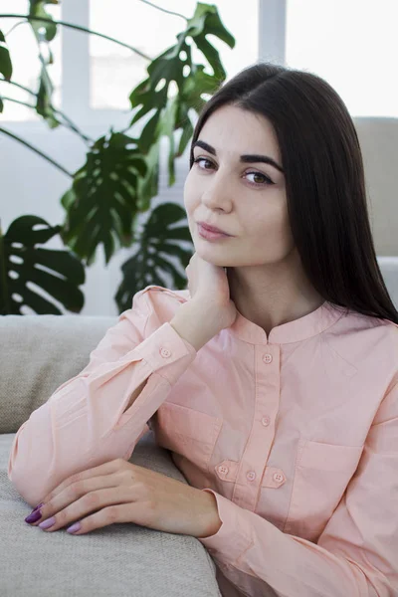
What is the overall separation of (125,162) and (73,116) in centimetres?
106

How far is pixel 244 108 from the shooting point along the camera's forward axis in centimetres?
107

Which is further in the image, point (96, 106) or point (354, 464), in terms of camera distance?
point (96, 106)

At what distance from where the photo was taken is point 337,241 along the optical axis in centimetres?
108

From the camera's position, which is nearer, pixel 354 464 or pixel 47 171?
pixel 354 464

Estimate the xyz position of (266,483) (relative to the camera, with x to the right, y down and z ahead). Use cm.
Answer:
(10, 27, 111)

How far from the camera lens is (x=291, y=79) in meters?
1.06

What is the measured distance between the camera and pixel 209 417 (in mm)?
1164

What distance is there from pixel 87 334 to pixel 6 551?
2.29 feet

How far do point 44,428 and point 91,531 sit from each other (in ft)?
0.54

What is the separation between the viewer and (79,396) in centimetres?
107

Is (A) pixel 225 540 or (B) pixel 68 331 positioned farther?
(B) pixel 68 331

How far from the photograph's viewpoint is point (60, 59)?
3.24 metres

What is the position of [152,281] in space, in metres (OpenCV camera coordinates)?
(-0.16, -0.06, 2.66)

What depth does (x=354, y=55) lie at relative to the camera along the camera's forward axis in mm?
3197

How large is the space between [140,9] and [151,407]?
2.57 m

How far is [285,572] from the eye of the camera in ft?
3.31

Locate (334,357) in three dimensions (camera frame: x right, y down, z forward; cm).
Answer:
(20, 9, 114)

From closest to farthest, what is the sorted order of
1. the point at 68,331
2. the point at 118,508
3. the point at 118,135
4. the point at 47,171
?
the point at 118,508, the point at 68,331, the point at 118,135, the point at 47,171

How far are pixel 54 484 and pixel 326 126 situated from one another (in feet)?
2.00

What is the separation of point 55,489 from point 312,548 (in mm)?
354

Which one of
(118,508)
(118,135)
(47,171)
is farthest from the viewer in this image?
(47,171)

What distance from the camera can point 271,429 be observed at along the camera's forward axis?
1.12 m
